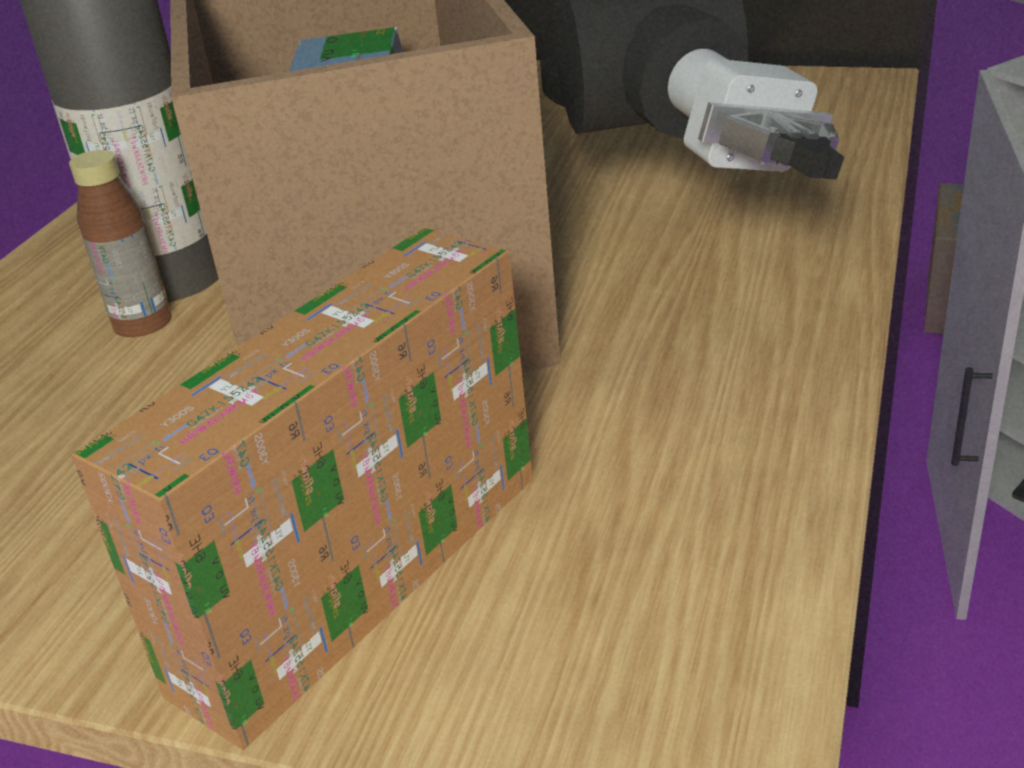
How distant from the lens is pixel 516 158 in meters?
0.701

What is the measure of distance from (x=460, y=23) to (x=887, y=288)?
0.350m

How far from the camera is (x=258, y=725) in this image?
551mm

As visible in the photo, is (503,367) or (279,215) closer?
(503,367)

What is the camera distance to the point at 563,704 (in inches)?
21.81

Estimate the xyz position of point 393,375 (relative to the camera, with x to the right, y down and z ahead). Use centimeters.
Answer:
(-5.5, -0.4, 55.8)

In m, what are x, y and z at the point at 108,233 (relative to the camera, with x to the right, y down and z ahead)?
(-0.277, -0.103, 0.820)

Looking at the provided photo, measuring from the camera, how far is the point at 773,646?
571mm

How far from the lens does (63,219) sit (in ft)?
3.433

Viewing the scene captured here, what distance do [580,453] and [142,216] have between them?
0.365 m

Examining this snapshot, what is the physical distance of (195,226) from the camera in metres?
0.892

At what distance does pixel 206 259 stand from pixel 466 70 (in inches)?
13.06

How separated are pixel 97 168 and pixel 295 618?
39.8 centimetres

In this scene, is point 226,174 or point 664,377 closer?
point 226,174

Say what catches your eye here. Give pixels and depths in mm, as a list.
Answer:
- bottle (119, 247): 827 mm

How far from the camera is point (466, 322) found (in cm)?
59.3

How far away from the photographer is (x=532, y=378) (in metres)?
0.777

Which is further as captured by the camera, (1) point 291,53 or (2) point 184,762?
(1) point 291,53
